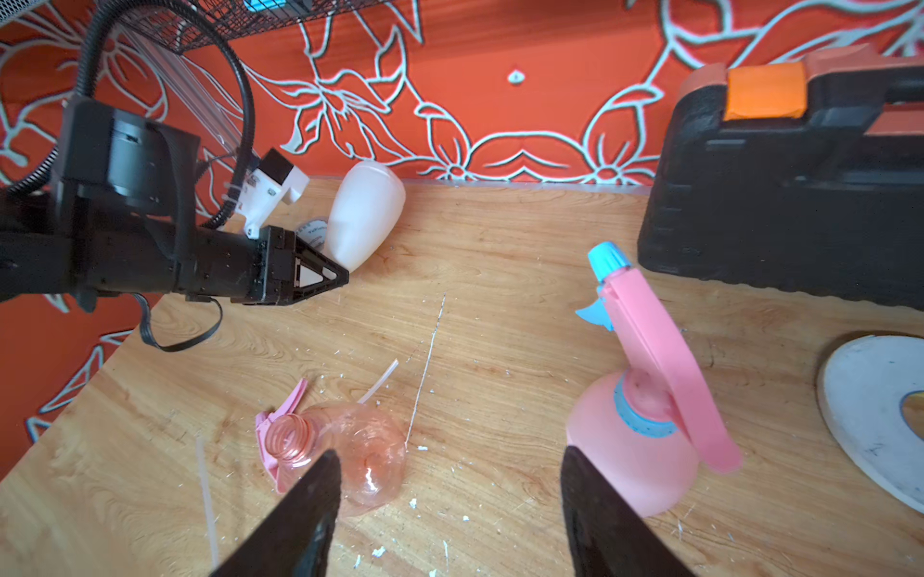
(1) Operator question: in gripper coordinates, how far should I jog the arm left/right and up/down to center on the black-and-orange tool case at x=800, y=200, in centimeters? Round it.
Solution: Right: 23 cm; up: 4 cm
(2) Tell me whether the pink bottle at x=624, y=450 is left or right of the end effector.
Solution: Right
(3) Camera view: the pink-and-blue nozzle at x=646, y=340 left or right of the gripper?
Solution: Right
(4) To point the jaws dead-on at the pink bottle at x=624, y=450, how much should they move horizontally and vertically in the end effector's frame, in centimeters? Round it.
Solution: Right: 9 cm; down: 7 cm
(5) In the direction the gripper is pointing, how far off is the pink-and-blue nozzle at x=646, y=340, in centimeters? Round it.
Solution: 5 cm
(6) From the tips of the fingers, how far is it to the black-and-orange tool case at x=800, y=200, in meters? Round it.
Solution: 0.28 m
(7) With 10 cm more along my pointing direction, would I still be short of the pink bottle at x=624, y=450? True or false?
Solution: False
